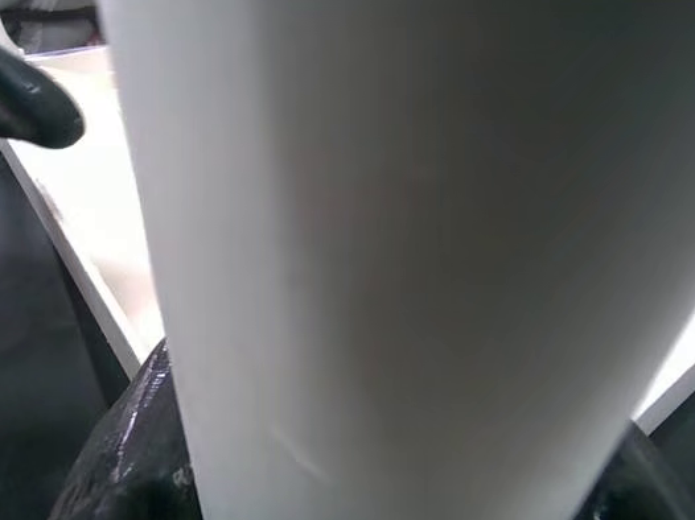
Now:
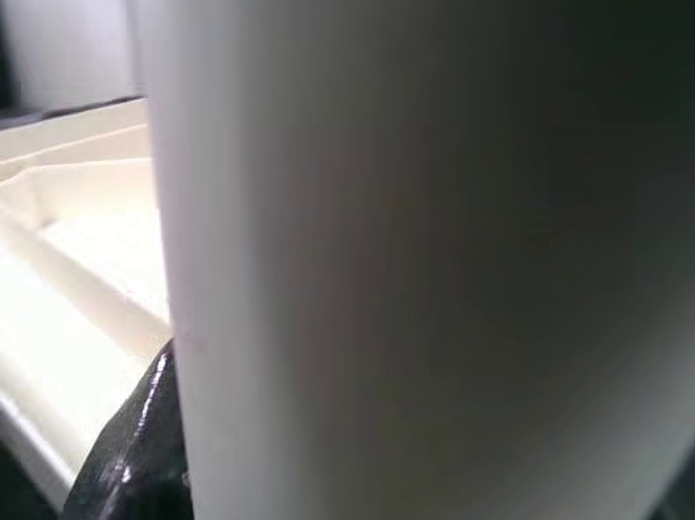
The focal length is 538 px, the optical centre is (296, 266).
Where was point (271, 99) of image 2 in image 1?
out of view
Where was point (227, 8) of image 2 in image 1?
out of view
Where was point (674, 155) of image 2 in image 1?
out of view
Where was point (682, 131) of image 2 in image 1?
out of view
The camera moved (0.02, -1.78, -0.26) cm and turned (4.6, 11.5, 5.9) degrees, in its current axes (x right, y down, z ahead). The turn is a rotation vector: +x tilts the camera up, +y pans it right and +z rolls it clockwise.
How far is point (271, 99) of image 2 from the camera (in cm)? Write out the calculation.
Match in image 1: out of view, so can't triangulate
Depth by eye ≈ 4.7 cm
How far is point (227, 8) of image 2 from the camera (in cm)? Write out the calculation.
Match in image 1: out of view, so can't triangulate
Depth by eye ≈ 4.3 cm
